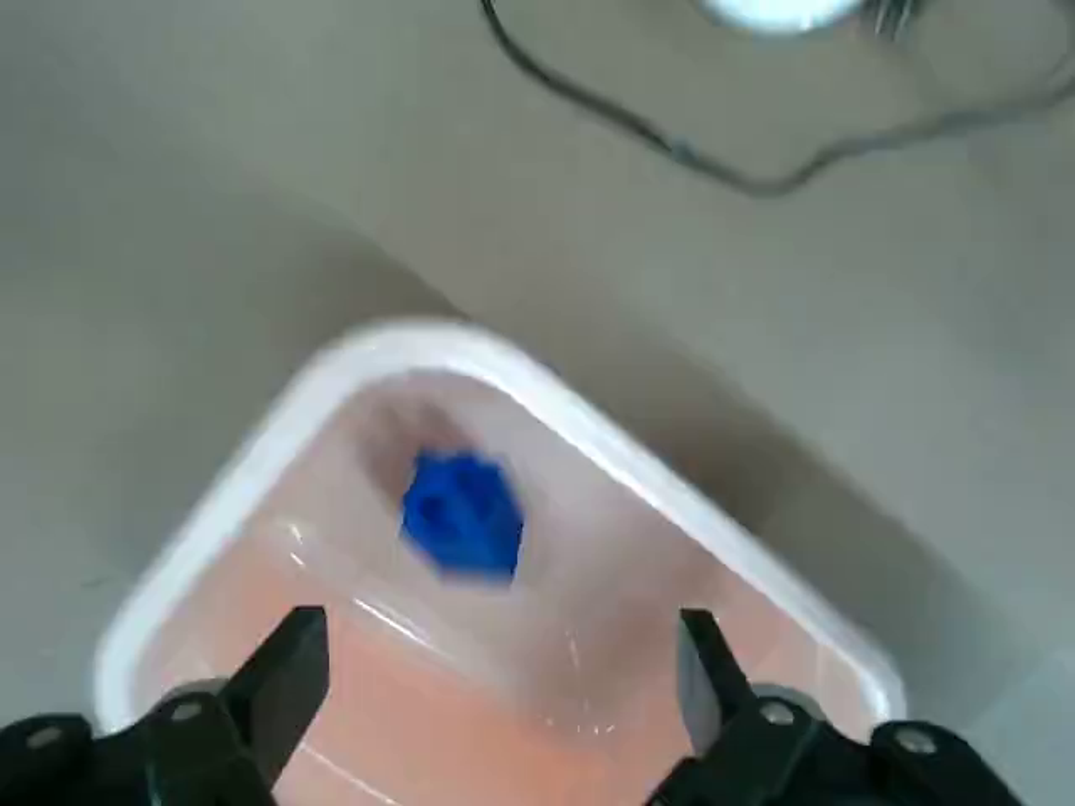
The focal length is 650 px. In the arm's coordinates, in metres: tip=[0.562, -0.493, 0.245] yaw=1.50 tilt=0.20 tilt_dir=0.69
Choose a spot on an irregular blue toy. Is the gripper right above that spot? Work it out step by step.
Irregular blue toy: pixel (461, 511)
Where the gripper would land: (477, 397)
Error right in the picture ≈ -0.011 m
Error up in the picture ≈ -0.054 m
Picture right, in the arm's axes = (cos(yaw), sin(yaw)) = (cos(1.50), sin(1.50)) = (0.071, 0.997)
Picture up, in the arm's axes = (-sin(yaw), cos(yaw)) = (-0.997, 0.071)
Move = error right × picture right + error up × picture up = -0.011 × (0.071, 0.997) + (-0.054) × (-0.997, 0.071) = (0.053, -0.015) m
Target = tip + move = (0.562, -0.493) + (0.053, -0.015) = (0.615, -0.508) m
Length of the move = √(0.053² + (-0.015)²) = 0.055 m
Lined up (within 0.02 m)? 0.055 ≥ 0.02, so no
